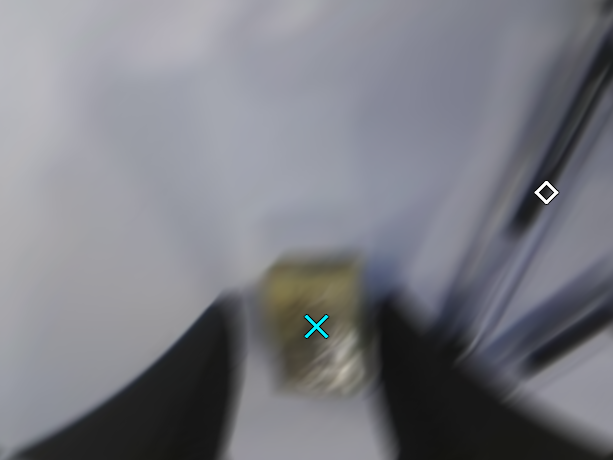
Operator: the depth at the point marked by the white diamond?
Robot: 10 centimetres
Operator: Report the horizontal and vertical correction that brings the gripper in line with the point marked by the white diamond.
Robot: right by 5 centimetres, then up by 4 centimetres
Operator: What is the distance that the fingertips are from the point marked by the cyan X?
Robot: 1 centimetre
